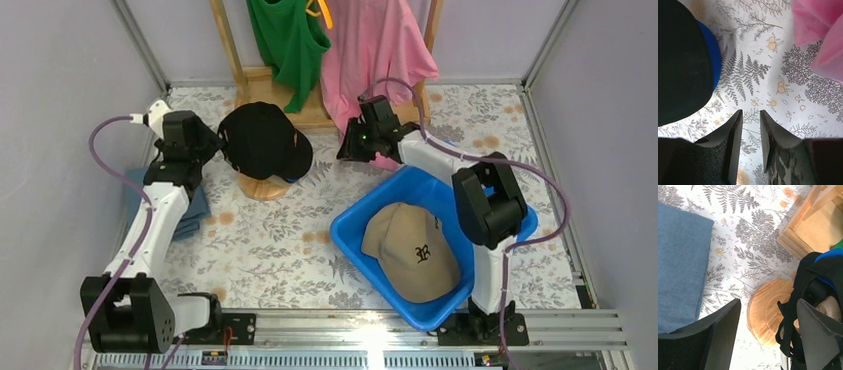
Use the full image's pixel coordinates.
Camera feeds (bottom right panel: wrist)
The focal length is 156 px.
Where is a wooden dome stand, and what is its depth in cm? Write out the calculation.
Pixel: (763, 317)
Endpoints: (759, 342), (774, 280)
Apparent size = √((774 - 759)² + (342 - 280)²) = 64 px
True size ≈ 13.3 cm
Distance from the camera = focal length × true size / apparent size = 156 × 13.3 / 64 = 32.4 cm
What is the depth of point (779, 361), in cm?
35.0
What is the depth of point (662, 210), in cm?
25.8
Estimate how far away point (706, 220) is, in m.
0.29
